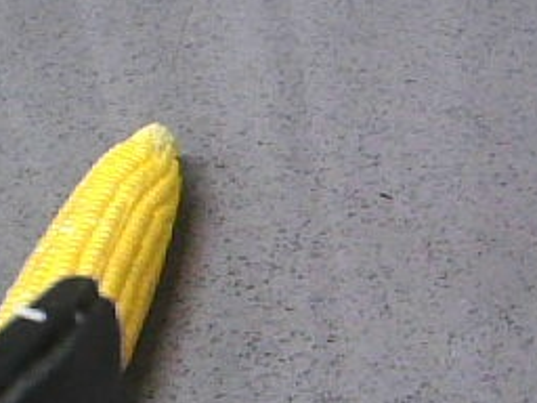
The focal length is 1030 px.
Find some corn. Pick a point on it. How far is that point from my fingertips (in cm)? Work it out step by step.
Where the fingertips would meet: pixel (414, 343), depth ≈ 11.7 cm
Corn: pixel (108, 236), depth ≈ 40.0 cm
Ahead = object depth - fingertip depth = 40.0 - 11.7 = 28.3 cm
Right of the fingertips ≈ -11.1 cm
Down from the fingertips ≈ 3.6 cm
Distance = √(ahead² + right² + down²) = √(28.3² + (-11.1)² + 3.6²) = 30.6 cm
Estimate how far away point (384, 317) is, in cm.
41.3
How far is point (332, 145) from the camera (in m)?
0.514
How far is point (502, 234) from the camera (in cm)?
45.0
